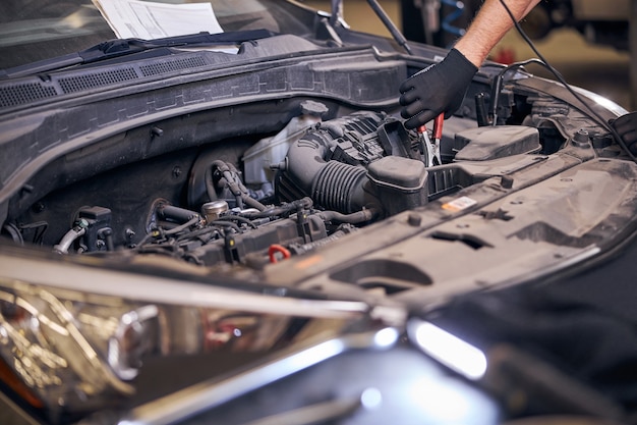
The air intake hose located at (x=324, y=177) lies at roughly 2.38 m from the camera.
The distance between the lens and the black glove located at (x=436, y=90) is 2.50 m.
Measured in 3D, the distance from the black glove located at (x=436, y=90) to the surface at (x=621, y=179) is 0.43 m.
